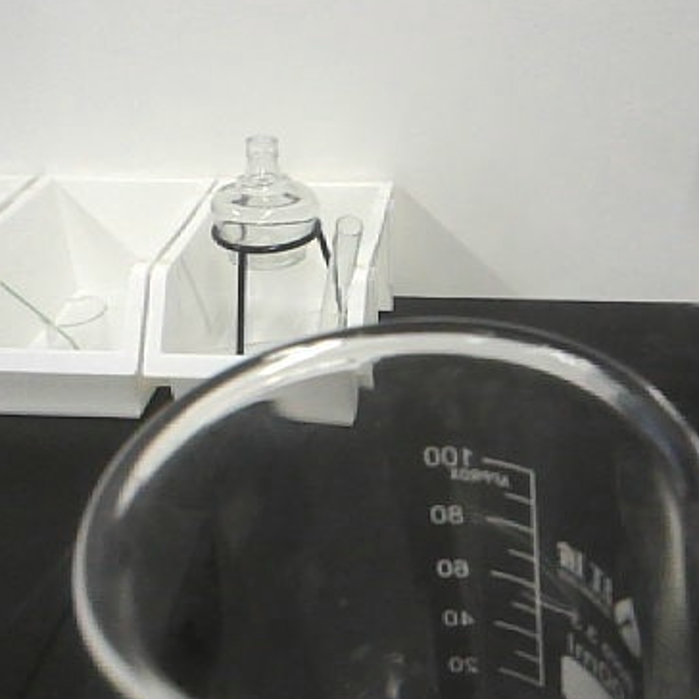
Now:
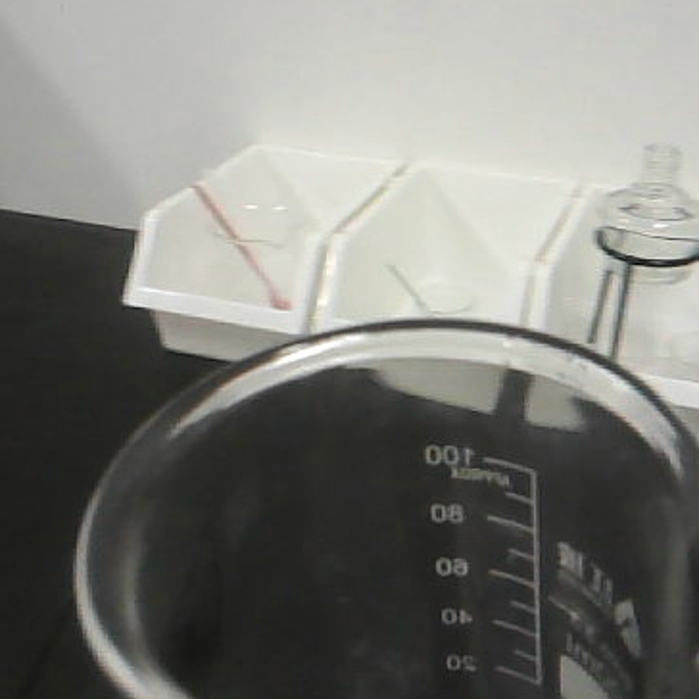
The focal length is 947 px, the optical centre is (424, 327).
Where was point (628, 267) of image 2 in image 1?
[244, 257]
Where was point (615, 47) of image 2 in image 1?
[216, 45]
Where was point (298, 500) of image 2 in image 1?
moved
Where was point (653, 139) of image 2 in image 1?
[271, 131]
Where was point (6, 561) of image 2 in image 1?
out of view
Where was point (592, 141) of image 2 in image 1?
[214, 138]
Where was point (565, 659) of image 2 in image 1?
moved
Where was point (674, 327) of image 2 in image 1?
[298, 308]
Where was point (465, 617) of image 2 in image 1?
moved
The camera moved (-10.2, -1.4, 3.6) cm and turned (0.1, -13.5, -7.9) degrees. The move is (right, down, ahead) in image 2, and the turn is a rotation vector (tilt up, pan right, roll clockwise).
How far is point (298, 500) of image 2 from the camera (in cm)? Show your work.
In image 1: it moved, so can't triangulate
Depth by eye ≈ 12.6 cm
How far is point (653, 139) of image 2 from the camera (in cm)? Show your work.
In image 1: (271, 131)
Lens distortion: small
Without the rotation = (271, 131) rotated by (-0.1, 13.5, 7.9) degrees = (523, 130)
Disparity in x = 523 − 653 = -130 px
Pixels from centre = 523 − 424 = 99 px
Depth = (focal length × move right − pixels from centre × move ahead) / disparity = (947 × (-10.2) − 99 × 3.6) / (-130) = (-9659.4 − 356.4) / (-130) = -10015.8 / (-130) = 77.0 cm
